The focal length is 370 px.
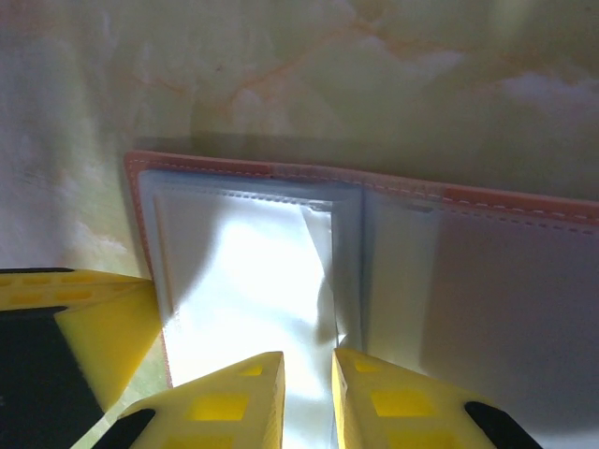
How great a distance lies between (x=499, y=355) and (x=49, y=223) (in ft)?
0.629

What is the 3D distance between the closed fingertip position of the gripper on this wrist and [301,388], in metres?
0.018

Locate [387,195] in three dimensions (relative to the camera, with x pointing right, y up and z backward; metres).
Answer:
(0.019, 0.007, -0.083)

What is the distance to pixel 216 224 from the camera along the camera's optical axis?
10.1 centimetres

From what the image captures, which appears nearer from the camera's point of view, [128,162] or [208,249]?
[208,249]

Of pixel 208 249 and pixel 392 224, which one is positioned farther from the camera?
pixel 208 249

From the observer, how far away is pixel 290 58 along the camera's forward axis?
3.43 inches

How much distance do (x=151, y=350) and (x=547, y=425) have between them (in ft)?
0.485

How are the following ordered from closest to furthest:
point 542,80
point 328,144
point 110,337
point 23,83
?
1. point 542,80
2. point 328,144
3. point 110,337
4. point 23,83

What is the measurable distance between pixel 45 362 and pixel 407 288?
0.099 meters

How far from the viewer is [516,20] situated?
6.4cm

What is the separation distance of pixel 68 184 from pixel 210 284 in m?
0.091

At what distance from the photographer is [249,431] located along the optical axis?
0.057m

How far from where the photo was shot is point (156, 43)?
0.106 m

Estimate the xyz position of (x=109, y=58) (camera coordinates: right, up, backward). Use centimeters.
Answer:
(-6.3, 5.5, -11.8)

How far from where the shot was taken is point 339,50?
8.1 cm

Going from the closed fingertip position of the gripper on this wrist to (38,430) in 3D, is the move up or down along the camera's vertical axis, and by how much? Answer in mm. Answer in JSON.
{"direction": "down", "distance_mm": 20}

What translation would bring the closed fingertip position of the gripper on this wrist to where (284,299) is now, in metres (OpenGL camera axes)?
(-0.007, 0.016, -0.006)

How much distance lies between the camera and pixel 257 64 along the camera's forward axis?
9.2cm

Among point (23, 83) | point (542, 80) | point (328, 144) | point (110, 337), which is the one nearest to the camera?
point (542, 80)

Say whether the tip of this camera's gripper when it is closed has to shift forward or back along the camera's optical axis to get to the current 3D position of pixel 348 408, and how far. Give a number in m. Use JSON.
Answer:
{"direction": "back", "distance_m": 0.028}

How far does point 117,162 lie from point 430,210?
11.1 centimetres

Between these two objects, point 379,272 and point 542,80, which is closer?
point 542,80

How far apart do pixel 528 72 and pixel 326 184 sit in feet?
0.149

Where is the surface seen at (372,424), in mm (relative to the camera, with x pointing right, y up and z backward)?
(11, -32, -58)

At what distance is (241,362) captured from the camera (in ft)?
0.271

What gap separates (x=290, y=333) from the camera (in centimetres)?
10.2
